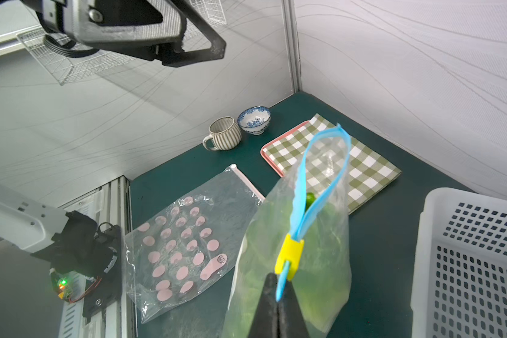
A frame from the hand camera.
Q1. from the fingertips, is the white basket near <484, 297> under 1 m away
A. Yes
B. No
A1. A.

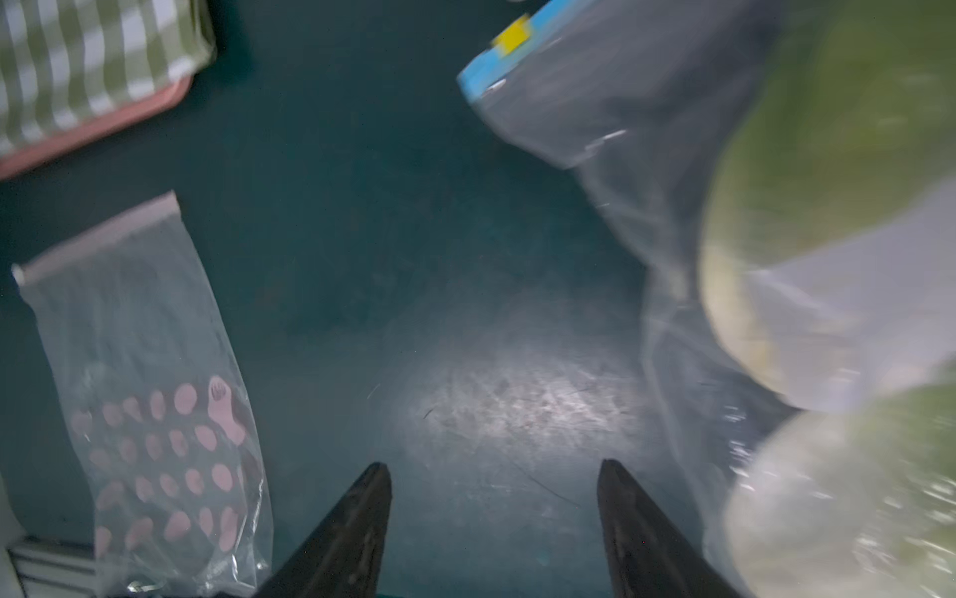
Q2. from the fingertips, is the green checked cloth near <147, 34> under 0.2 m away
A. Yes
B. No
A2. B.

